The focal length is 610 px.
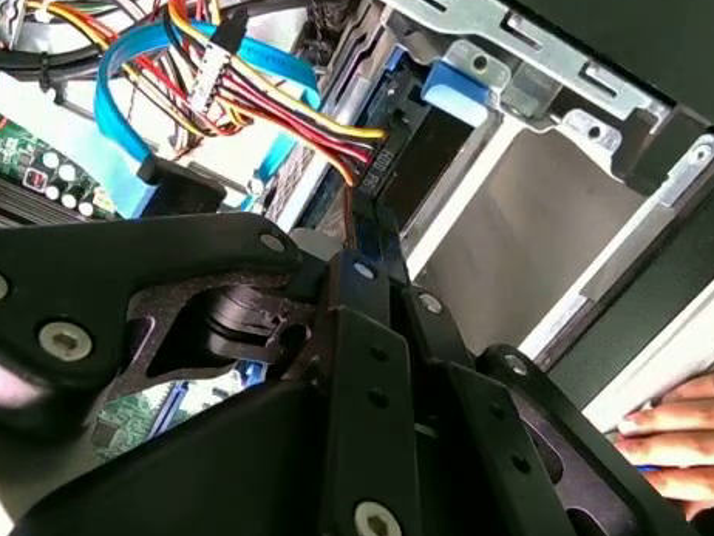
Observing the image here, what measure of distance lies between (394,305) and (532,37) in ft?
0.222

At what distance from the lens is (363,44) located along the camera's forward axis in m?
0.203

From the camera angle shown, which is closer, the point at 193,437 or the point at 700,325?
the point at 193,437

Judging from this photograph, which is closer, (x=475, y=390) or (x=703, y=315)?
(x=475, y=390)

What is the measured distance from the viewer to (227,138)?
12.09 inches

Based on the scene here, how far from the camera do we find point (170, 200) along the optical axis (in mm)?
108

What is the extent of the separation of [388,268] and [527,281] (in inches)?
4.67

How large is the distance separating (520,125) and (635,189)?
33 millimetres

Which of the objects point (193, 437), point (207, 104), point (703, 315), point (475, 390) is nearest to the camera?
point (193, 437)

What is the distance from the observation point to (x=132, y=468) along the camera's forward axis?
0.065 meters

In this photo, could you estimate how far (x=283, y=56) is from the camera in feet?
0.638

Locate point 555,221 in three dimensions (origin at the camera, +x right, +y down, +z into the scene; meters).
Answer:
(0.075, -0.018, 0.238)

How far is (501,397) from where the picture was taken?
0.331ft

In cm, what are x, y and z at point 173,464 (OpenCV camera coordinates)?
(-2.1, 2.2, 6.8)

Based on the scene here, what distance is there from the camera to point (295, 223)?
18.2 centimetres

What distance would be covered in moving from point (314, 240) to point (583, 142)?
80 millimetres

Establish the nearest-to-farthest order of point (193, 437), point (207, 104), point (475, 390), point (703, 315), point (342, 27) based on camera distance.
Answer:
point (193, 437)
point (475, 390)
point (207, 104)
point (342, 27)
point (703, 315)

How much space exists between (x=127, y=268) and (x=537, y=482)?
6.4cm

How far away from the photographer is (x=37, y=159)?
30.0 centimetres

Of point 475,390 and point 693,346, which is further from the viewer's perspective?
point 693,346

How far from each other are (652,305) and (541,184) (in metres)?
0.100

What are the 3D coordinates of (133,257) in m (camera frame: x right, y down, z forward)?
(-0.033, -0.002, 0.088)

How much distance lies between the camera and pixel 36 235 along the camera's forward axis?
81mm
